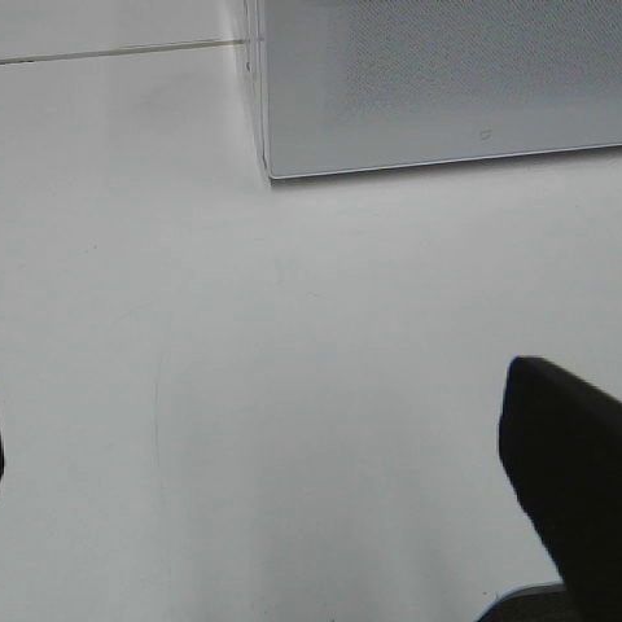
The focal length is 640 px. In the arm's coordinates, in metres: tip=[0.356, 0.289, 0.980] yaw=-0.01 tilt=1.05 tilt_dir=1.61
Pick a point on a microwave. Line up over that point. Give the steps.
Microwave: pixel (463, 79)
Spot straight below the gripper: below the image
Gap right in the image ≈ 0.142 m
Gap up in the image ≈ 0.354 m
Image right, in the arm's axes = (cos(yaw), sin(yaw)) = (cos(-0.01), sin(-0.01)) = (1.000, -0.010)
Image up, in the arm's axes = (-sin(yaw), cos(yaw)) = (0.010, 1.000)
Move = gap right × image right + gap up × image up = 0.142 × (1.000, -0.010) + 0.354 × (0.010, 1.000) = (0.146, 0.353) m
Target = tip + move = (0.356, 0.289) + (0.146, 0.353) = (0.502, 0.642) m
Distance to move = √(0.146² + 0.353²) = 0.382 m
Lined up already (within 0.02 m)? 0.382 ≥ 0.02, so no
